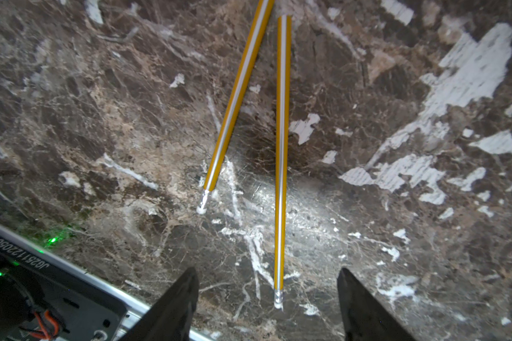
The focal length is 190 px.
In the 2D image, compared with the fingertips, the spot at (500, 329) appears lower.
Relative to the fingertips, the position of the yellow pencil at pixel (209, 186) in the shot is higher.
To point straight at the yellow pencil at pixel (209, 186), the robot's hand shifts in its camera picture up.
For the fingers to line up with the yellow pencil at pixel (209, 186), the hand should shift 1.5 in to the left.
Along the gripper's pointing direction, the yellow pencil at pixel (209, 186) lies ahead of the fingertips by 1.8 in.
